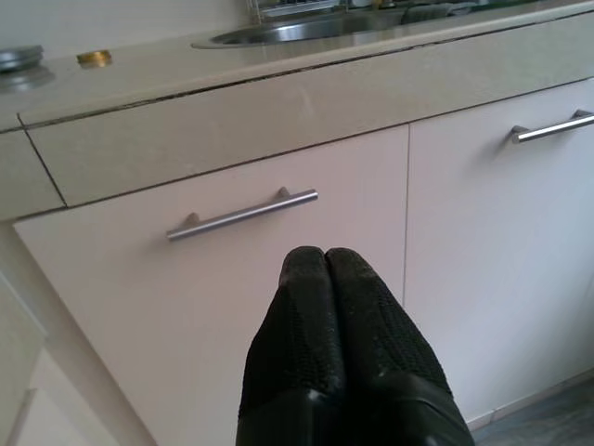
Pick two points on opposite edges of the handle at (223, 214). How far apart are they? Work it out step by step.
True size ≈ 14.0 cm
Edge pixels: (168, 231), (314, 189)
Size in pixels = sqrt((314 - 168)^2 + (231 - 189)^2) = 152 px
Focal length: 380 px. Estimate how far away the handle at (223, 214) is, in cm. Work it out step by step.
Distance from the camera = focal length * true size / size in pixels = 380 * 14.0 / 152 = 35.0 cm
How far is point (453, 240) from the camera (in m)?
0.51
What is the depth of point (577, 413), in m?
0.84
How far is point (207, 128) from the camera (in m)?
0.32
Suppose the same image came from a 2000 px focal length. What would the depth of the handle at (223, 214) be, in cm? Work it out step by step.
Distance from the camera = focal length * true size / size in pixels = 2000 * 14.0 / 152 = 184.2 cm
